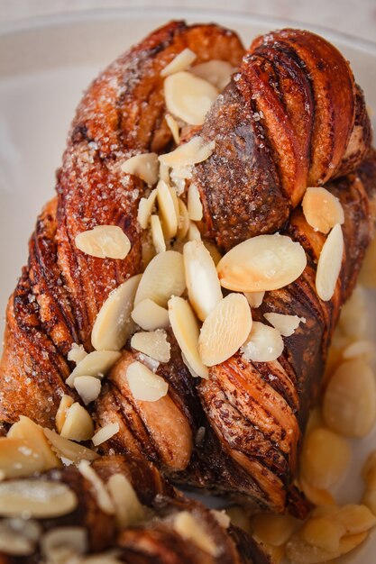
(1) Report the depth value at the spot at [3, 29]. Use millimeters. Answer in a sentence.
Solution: Seen from the camera, the spot at [3, 29] lies at a depth of 347 millimeters.
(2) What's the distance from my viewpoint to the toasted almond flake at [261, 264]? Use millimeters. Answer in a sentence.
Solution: Looking through the camera, the toasted almond flake at [261, 264] is about 265 millimeters away.
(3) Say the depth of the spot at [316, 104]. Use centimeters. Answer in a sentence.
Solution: Along the camera's viewing axis, the spot at [316, 104] is 26.8 centimeters out.
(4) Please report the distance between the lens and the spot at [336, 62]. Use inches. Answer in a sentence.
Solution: The depth of the spot at [336, 62] is 10.8 inches.
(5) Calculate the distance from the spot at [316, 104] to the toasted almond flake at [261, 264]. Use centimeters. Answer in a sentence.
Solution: Between the spot at [316, 104] and the toasted almond flake at [261, 264], the distance is 3.9 centimeters.
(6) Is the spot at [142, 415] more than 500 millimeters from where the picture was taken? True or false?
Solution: false
